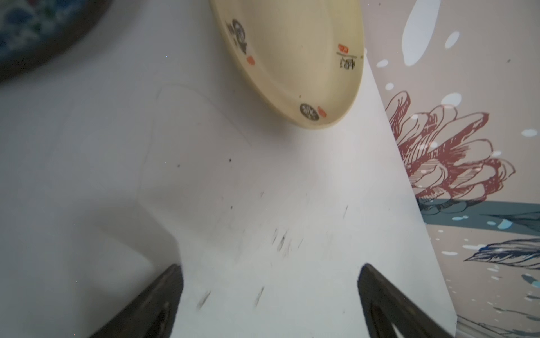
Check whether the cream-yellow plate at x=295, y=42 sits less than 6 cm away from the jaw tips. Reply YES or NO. NO
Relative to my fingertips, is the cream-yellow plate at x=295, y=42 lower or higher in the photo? higher
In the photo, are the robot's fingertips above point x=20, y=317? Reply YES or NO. YES
